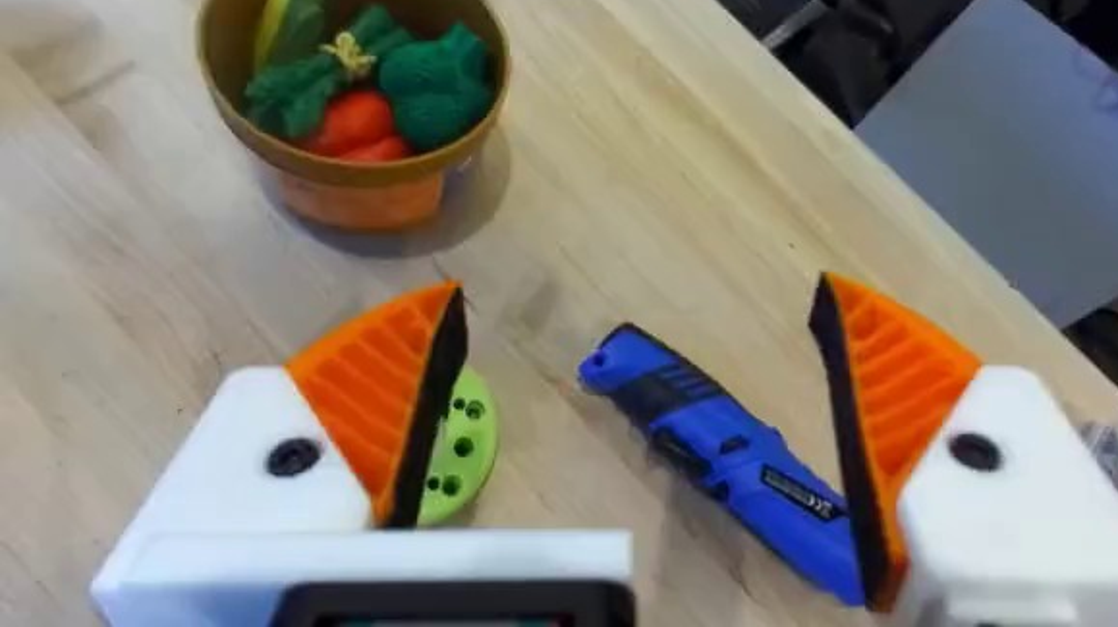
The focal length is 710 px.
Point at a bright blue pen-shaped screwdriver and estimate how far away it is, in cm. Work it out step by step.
Position in the image: (725, 458)
Endpoints: (712, 496), (772, 427)
Size in the image = √((772 - 712)² + (496 - 427)²) = 91 px
Real size ≈ 4.9 cm
Depth = focal length · real size / size in the image = 710 · 4.9 / 91 = 38.2 cm
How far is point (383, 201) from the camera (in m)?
0.352
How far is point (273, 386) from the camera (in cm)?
13.1
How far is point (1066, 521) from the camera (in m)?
0.104
